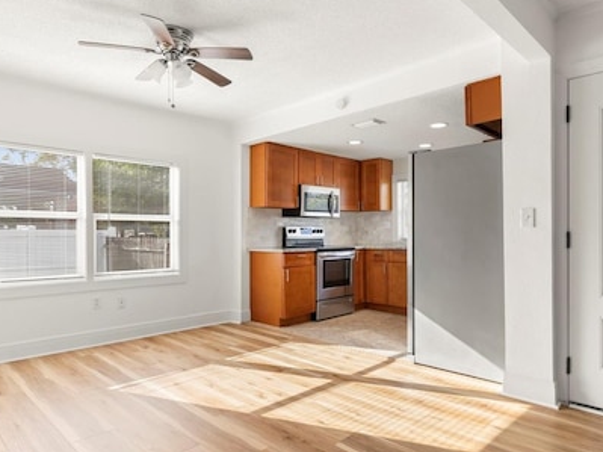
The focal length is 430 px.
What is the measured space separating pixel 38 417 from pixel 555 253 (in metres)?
3.33

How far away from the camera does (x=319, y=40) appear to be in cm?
309

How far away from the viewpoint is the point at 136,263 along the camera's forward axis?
4.80 m

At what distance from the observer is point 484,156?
3245 mm

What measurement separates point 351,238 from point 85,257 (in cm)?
415

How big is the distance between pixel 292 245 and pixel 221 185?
4.20ft

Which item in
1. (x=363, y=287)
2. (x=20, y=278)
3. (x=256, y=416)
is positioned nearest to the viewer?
(x=256, y=416)

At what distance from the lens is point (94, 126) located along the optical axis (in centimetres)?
441

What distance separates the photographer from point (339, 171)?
641cm

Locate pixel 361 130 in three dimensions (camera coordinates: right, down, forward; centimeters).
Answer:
(67, -104, 479)

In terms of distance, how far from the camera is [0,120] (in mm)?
3868

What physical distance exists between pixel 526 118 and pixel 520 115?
46 millimetres

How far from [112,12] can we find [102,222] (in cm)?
237

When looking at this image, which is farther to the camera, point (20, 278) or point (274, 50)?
point (20, 278)

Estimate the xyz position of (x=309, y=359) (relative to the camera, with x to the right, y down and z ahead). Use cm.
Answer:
(7, 118, 379)

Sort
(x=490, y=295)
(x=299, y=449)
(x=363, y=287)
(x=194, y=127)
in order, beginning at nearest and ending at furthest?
(x=299, y=449) → (x=490, y=295) → (x=194, y=127) → (x=363, y=287)

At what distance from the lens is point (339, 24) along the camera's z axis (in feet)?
9.39

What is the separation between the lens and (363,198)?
678 cm

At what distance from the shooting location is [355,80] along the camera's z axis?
12.9 ft

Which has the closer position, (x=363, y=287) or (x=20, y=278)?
(x=20, y=278)

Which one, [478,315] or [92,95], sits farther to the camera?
[92,95]

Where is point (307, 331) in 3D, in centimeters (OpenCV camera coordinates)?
(8, 120, 489)

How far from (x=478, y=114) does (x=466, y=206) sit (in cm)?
69
